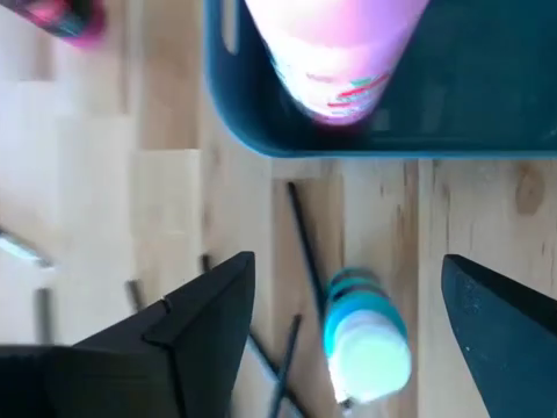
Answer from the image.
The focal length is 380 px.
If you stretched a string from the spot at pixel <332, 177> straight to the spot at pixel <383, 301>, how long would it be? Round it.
0.09 m

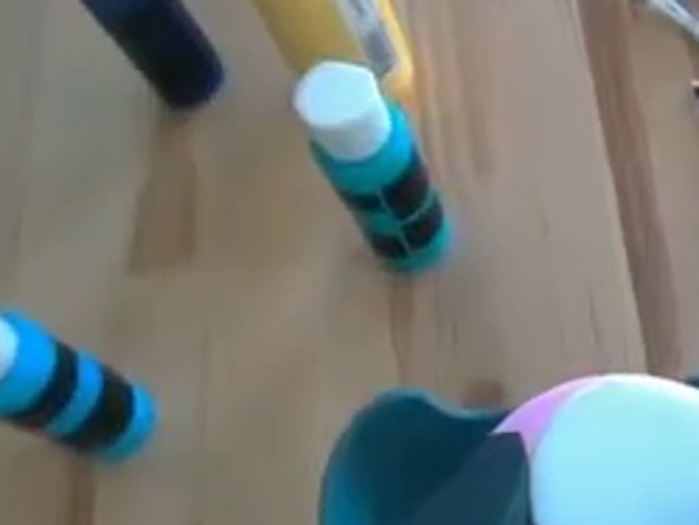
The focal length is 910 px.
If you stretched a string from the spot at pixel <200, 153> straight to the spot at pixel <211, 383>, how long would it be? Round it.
0.11 m

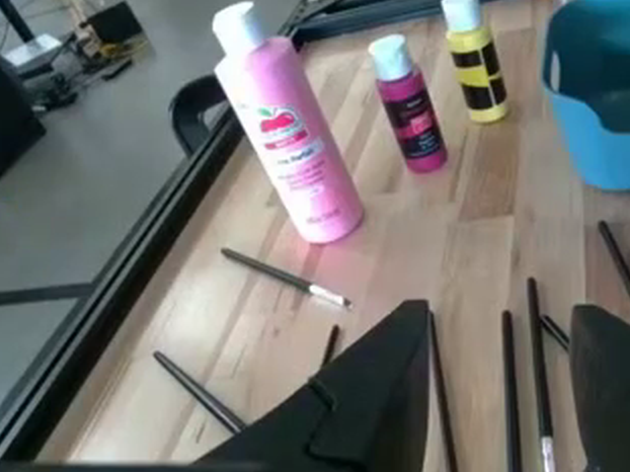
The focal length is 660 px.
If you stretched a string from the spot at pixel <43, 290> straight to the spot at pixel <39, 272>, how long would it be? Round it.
0.15 m

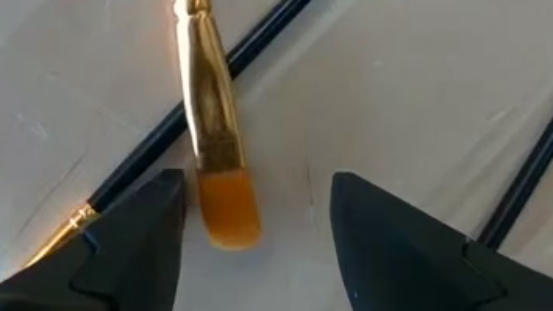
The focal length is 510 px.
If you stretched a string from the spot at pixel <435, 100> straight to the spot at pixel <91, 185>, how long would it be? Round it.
0.07 m

